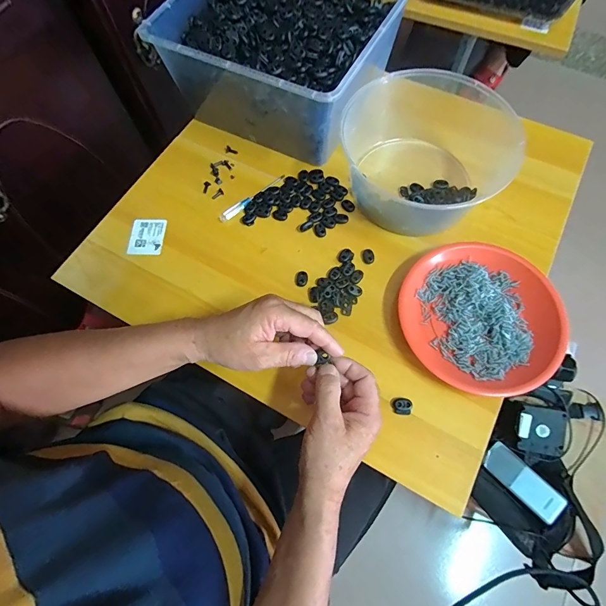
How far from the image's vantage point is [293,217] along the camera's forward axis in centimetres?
53.1

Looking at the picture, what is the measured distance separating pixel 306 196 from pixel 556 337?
37.6cm

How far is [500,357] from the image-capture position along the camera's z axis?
437 millimetres

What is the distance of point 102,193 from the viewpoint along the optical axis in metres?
0.654

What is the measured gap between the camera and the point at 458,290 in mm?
466

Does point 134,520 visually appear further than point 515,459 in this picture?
No

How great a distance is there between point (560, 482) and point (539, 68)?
1646 mm

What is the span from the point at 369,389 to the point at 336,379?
3.4 cm

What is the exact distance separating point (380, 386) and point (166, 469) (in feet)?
0.840

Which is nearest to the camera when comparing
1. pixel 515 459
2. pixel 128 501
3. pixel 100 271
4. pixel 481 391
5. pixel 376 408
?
pixel 128 501

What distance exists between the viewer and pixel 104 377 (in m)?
0.360

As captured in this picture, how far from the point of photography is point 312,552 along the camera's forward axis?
31.5 centimetres

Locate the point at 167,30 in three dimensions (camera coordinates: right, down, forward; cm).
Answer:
(-19.6, -39.6, 52.6)

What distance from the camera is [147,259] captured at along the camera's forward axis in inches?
20.47

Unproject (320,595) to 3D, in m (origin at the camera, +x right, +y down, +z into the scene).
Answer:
(0.015, 0.252, 0.311)

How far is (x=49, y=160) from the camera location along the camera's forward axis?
57.2cm

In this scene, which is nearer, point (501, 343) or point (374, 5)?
point (501, 343)

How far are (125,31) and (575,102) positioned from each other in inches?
70.16

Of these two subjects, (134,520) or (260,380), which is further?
(260,380)

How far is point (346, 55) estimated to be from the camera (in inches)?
19.80

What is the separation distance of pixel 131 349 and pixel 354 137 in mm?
428

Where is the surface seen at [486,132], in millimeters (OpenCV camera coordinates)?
(274, -254, 539)

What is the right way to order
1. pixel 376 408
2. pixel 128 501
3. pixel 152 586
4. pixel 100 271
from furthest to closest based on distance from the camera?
pixel 100 271 > pixel 376 408 > pixel 128 501 > pixel 152 586
